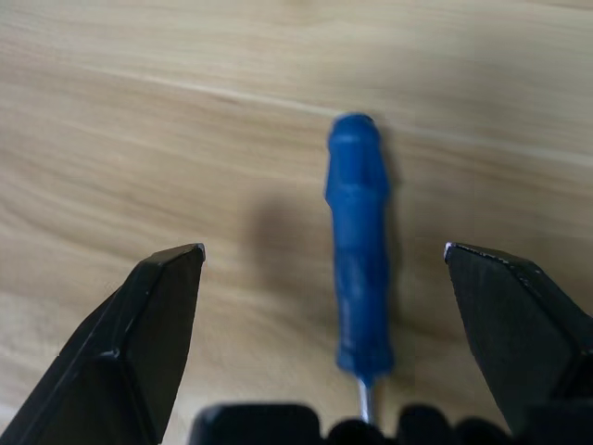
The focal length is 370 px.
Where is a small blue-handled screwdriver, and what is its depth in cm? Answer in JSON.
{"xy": [357, 187], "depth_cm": 12.0}
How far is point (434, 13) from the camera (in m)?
0.154
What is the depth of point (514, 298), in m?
0.072
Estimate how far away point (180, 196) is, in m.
0.150
